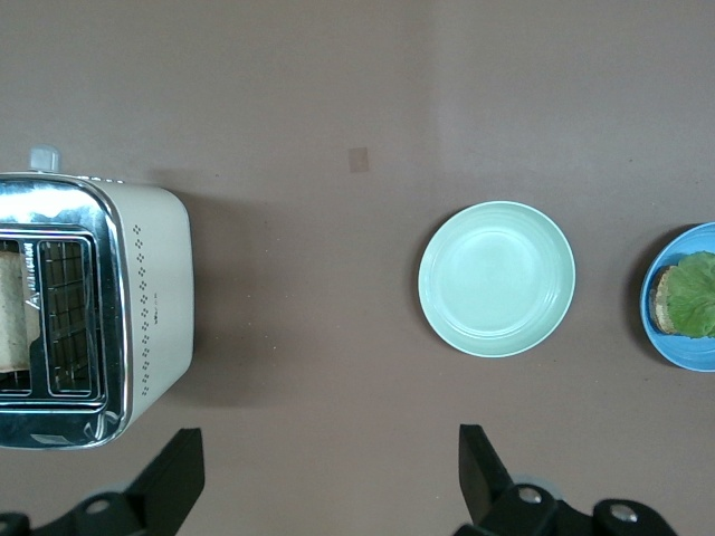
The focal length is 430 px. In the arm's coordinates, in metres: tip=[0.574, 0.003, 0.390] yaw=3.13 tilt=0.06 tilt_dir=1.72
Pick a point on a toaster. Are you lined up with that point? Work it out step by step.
Toaster: pixel (97, 273)
Going straight down, the gripper lands at: (349, 274)
Offset right in the picture ≈ -0.213 m
Offset up in the picture ≈ 0.035 m
Picture right, in the arm's axes = (cos(yaw), sin(yaw)) = (cos(3.13), sin(3.13)) = (-1.000, 0.012)
Picture up, in the arm's axes = (-sin(yaw), cos(yaw)) = (-0.012, -1.000)
Move = offset right × picture right + offset up × picture up = -0.213 × (-1.000, 0.012) + 0.035 × (-0.012, -1.000) = (0.213, -0.038) m
Goal = tip + move = (0.574, 0.003) + (0.213, -0.038) = (0.787, -0.035) m
Length of the move = √(0.213² + (-0.038)²) = 0.216 m
Lined up (within 0.02 m)? 0.216 ≥ 0.02, so no
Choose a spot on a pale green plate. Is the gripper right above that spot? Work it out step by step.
Pale green plate: pixel (497, 268)
Going straight down, the gripper lands at: (349, 274)
Offset right in the picture ≈ 0.190 m
Offset up in the picture ≈ 0.004 m
Picture right, in the arm's axes = (cos(yaw), sin(yaw)) = (cos(3.13), sin(3.13)) = (-1.000, 0.012)
Picture up, in the arm's axes = (-sin(yaw), cos(yaw)) = (-0.012, -1.000)
Move = offset right × picture right + offset up × picture up = 0.190 × (-1.000, 0.012) + 0.004 × (-0.012, -1.000) = (-0.190, -0.002) m
Goal = tip + move = (0.574, 0.003) + (-0.190, -0.002) = (0.384, 0.001) m
Length of the move = √((-0.190)² + (-0.002)²) = 0.190 m
Lined up (within 0.02 m)? 0.190 ≥ 0.02, so no
